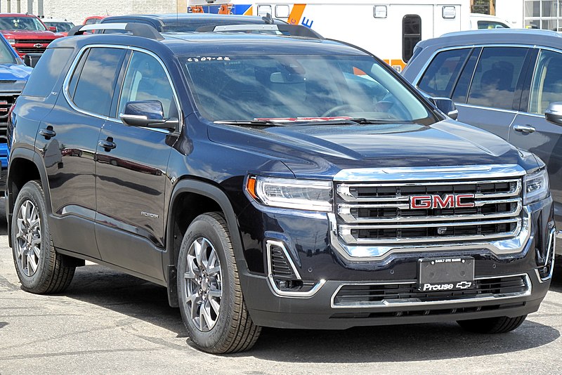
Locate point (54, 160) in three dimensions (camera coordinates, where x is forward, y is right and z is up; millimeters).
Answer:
(7801, -1556, 186)

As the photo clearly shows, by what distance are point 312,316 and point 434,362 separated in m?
0.75

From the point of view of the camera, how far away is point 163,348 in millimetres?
6371

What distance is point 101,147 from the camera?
7.21 meters

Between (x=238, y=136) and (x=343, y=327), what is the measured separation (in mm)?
1201

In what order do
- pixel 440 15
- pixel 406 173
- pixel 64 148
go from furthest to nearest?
pixel 440 15
pixel 64 148
pixel 406 173

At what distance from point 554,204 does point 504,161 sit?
2.21 meters

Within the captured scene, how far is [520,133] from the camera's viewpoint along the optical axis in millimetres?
8477

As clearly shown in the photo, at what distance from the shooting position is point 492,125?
8703 mm

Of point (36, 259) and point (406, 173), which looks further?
point (36, 259)

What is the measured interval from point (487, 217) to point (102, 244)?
2.61 meters

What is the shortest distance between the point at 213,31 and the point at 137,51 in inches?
39.0

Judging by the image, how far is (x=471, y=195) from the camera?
589cm

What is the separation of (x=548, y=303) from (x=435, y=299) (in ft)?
7.21

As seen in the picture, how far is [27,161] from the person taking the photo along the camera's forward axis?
330 inches

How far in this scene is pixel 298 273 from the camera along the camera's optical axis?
5695 millimetres

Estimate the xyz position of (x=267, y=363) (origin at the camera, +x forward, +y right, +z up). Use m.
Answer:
(6.00, -0.07, -0.93)

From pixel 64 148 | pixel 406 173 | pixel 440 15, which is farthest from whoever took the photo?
pixel 440 15

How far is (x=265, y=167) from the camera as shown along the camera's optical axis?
5832 mm

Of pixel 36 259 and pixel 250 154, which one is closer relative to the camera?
pixel 250 154

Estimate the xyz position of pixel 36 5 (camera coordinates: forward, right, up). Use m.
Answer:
(60.62, -13.07, 9.69)

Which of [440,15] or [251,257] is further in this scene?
[440,15]

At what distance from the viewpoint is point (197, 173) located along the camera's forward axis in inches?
245
